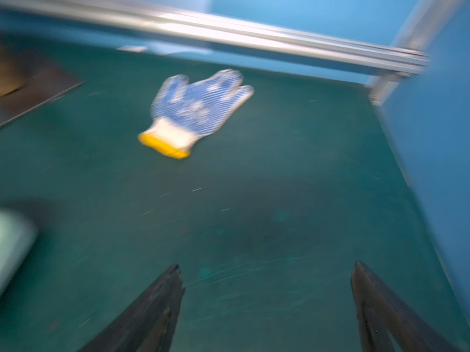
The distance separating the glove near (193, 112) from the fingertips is 31 centimetres.
